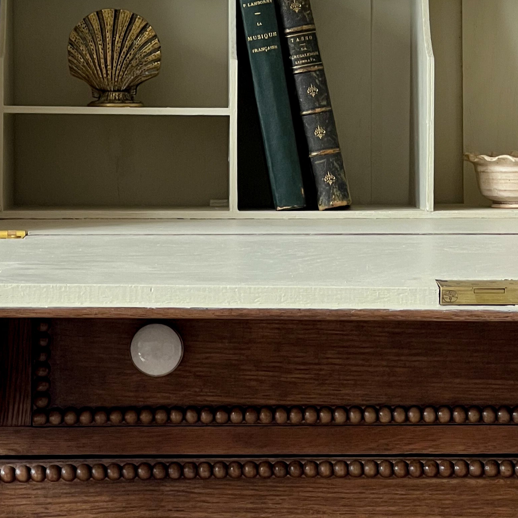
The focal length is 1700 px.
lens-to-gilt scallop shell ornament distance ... 1.54 meters
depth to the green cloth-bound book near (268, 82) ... 1.48 meters
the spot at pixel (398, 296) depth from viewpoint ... 1.18 meters
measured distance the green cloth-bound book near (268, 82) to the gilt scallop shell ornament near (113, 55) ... 0.16 meters
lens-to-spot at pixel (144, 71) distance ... 1.55 meters
